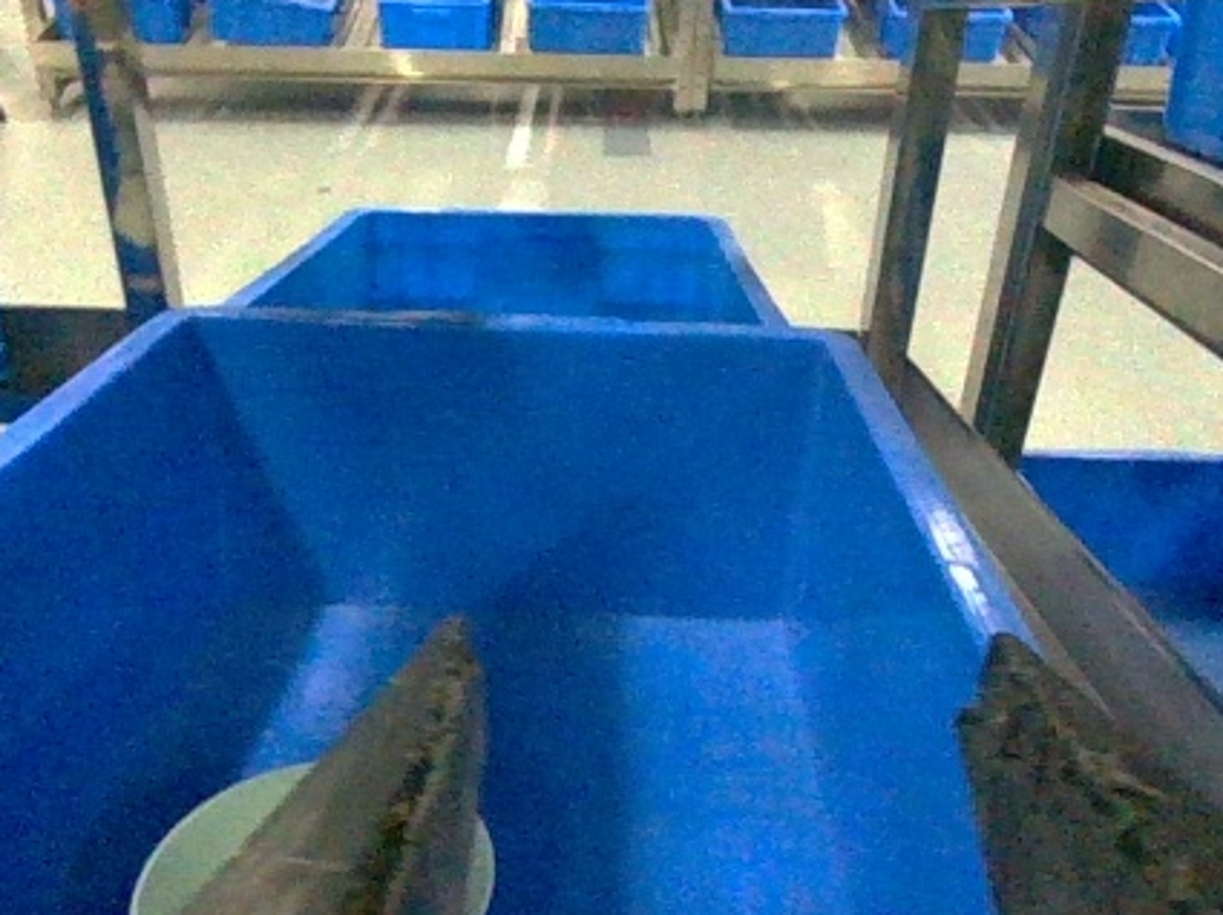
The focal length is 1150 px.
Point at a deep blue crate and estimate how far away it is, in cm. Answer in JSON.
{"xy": [381, 260], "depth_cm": 102.2}
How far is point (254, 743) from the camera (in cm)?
54.0
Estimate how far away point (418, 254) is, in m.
1.03
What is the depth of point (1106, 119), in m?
0.90
